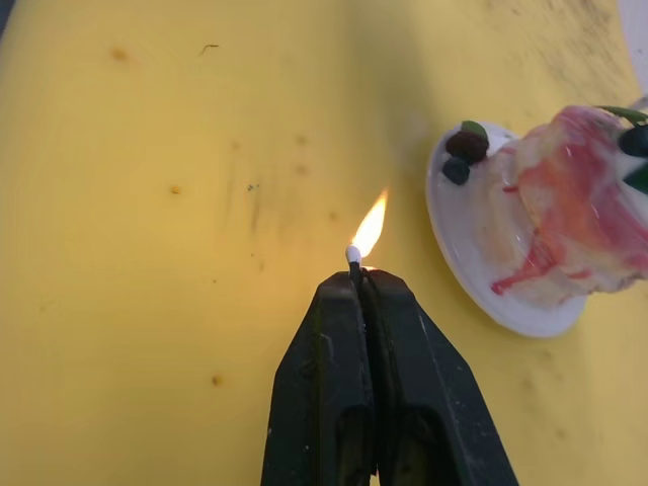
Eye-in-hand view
Along the viewing direction, how far away is point (407, 91)? Say it as you would aloud.
twenty-one centimetres
Not the pixel distance, the real one: how far is point (523, 78) from point (360, 178)? Say it as you would aloud.
nineteen centimetres
How far away does point (399, 341) sit from the point where this was shot? Say it as you would aloud.
seven centimetres
Has point (523, 78) got more than 61 centimetres of space between it and the camera?
no
distance camera point (211, 65)
Say it as you would aloud.
sixteen centimetres
Is point (341, 280) more in the foreground than point (360, 178)?
yes
From this vantage point, how far off is point (439, 211)? Say it as you would aloud.
eighteen centimetres
